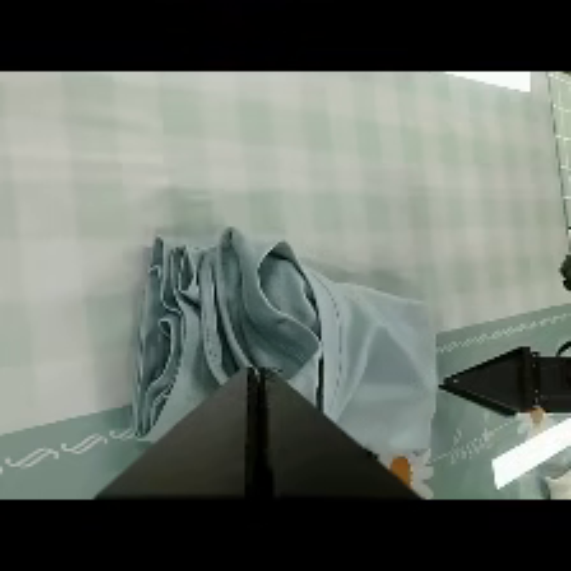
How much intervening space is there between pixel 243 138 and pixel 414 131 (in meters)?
0.256

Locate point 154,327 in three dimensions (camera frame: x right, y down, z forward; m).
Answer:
(-0.080, 0.023, 0.438)

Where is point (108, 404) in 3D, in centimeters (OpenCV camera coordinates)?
(-10.6, 7.3, 41.2)

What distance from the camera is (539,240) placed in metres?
0.865

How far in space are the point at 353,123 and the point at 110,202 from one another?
0.953 feet

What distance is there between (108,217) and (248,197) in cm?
13.2

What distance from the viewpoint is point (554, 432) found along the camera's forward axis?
2.748 feet

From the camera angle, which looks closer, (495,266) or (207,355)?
(207,355)

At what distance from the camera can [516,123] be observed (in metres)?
0.850

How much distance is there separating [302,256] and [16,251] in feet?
0.825

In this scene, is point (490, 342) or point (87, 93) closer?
point (87, 93)

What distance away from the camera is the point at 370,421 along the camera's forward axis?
23.17 inches

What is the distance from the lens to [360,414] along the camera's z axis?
1.902ft

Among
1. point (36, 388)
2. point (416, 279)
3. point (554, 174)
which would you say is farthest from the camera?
point (554, 174)

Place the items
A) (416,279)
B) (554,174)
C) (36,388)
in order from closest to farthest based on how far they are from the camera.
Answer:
(36,388) < (416,279) < (554,174)

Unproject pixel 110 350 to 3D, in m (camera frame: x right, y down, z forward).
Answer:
(-0.106, 0.038, 0.417)

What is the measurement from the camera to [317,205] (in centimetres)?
56.7

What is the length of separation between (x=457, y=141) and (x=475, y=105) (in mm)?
75

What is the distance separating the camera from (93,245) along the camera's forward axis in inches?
16.34

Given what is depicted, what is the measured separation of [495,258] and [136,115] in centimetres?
51.7

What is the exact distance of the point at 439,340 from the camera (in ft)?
2.232

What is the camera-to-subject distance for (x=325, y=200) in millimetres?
575

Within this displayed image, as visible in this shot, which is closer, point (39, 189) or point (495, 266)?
point (39, 189)
